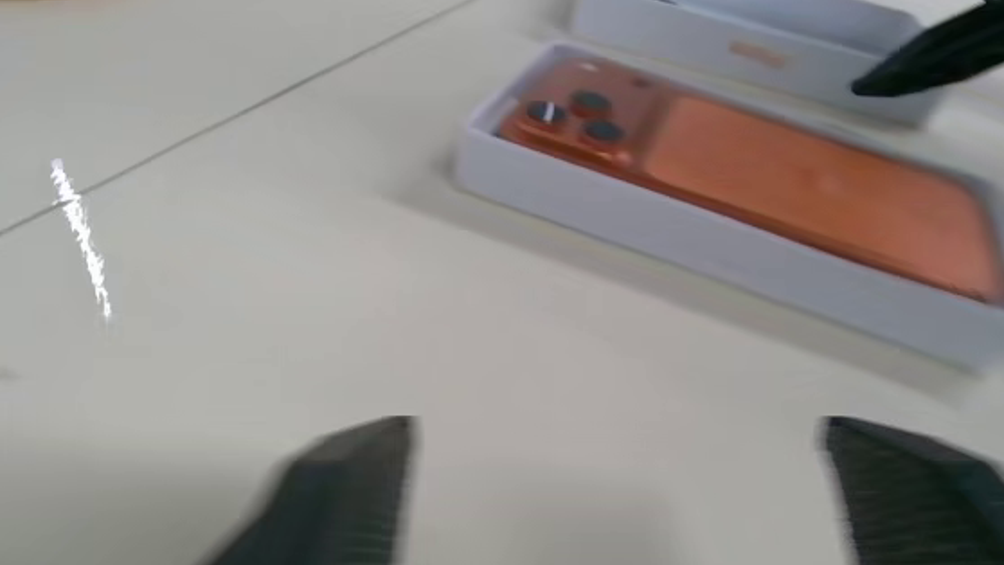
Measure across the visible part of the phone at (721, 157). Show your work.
Real span: about 15.9 cm
Endpoints: (525, 91), (999, 252)
Span in the image = sqrt((999 - 525)^2 + (252 - 91)^2) = 501 px
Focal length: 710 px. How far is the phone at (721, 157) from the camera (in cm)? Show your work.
Depth = focal length * real span / span in the image = 710 * 15.9 / 501 = 22.5 cm
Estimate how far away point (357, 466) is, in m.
0.08
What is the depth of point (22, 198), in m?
0.18
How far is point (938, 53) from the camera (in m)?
0.29
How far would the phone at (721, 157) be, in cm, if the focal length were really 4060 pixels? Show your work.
Depth = focal length * real span / span in the image = 4060 * 15.9 / 501 = 128.9 cm
